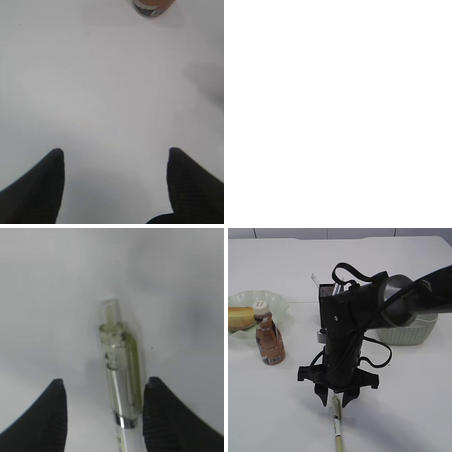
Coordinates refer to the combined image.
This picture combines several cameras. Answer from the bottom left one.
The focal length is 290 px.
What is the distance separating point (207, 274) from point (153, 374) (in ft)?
0.175

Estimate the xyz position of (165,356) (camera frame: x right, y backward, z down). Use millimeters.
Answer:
(25, -137, 8)

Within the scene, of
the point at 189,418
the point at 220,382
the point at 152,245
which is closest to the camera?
the point at 189,418

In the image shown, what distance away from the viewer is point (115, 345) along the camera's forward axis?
12.9 centimetres

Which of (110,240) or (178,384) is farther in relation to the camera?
(178,384)

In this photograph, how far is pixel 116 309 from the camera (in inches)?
5.10

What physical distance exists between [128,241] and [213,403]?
8.9cm

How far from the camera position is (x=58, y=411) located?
10.0cm

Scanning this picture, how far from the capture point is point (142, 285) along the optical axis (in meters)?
0.124

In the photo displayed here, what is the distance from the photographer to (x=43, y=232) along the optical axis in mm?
119

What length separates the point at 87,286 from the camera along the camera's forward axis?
0.127 m

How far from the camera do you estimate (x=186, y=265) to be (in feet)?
0.391

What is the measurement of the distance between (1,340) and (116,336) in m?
0.059

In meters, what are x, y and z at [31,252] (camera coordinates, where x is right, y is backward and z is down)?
(-0.035, -0.123, -0.038)

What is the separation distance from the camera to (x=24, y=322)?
137mm

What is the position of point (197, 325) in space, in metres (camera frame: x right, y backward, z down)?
(0.038, -0.130, -0.006)

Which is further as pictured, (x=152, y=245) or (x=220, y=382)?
(x=220, y=382)

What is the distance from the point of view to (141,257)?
0.120 meters

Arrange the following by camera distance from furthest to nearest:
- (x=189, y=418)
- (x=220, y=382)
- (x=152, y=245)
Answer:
1. (x=220, y=382)
2. (x=152, y=245)
3. (x=189, y=418)

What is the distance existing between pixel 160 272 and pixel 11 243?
0.214 feet

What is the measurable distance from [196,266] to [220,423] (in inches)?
3.23

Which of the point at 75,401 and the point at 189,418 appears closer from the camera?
the point at 189,418

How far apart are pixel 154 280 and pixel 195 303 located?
0.81 inches
